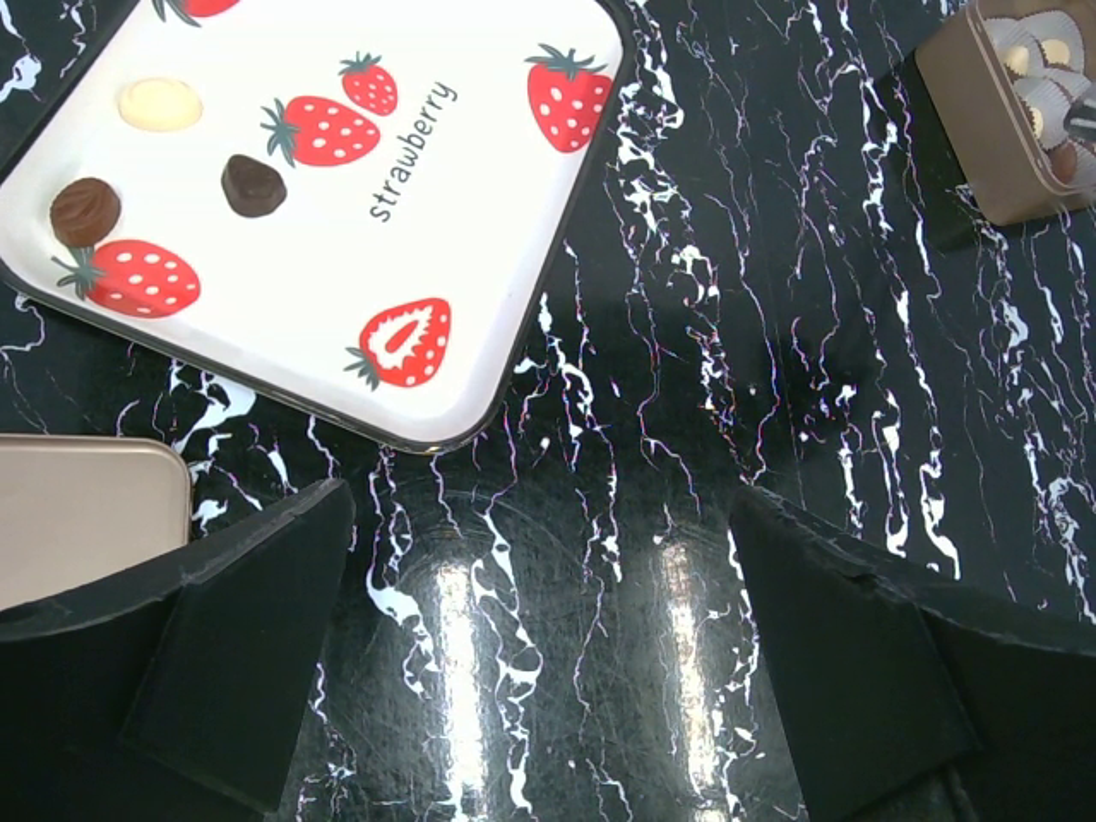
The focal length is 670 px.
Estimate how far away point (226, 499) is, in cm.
32.9
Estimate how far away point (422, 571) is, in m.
0.353
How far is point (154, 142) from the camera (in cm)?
35.0
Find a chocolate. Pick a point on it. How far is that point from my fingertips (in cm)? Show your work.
Where the fingertips would meet: pixel (541, 504), depth ≈ 14.9 cm
Chocolate: pixel (252, 187), depth ≈ 36.3 cm
Forward = object depth - fingertip depth = 36.3 - 14.9 = 21.4 cm
Right of the fingertips ≈ -16.1 cm
Down from the fingertips ≈ -14.5 cm
Total distance = √(forward² + right² + down²) = √(21.4² + (-16.1)² + (-14.5)²) = 30.5 cm
